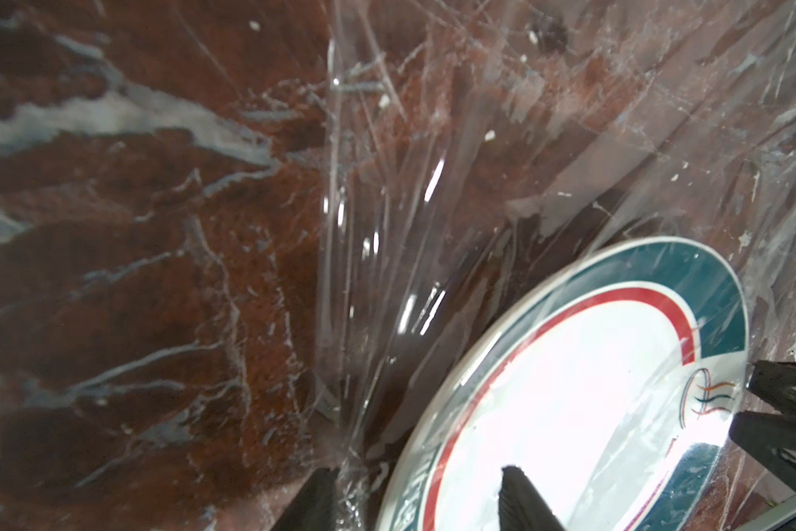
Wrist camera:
For a straight-on approach to the plastic wrap at column 552, row 119, what lateral and vertical repositioning does the gripper need first? right by 3.9 centimetres / up by 8.3 centimetres
Lateral offset direction of the plate at column 594, row 390 relative to the TCP: left or right? right
Compute the distance along the gripper's forward axis from the finger tips to the plate at column 594, row 390. 4.3 centimetres
Along the approach direction, how far must the gripper still advance to reach the plastic wrap at column 552, row 119? 4.9 centimetres
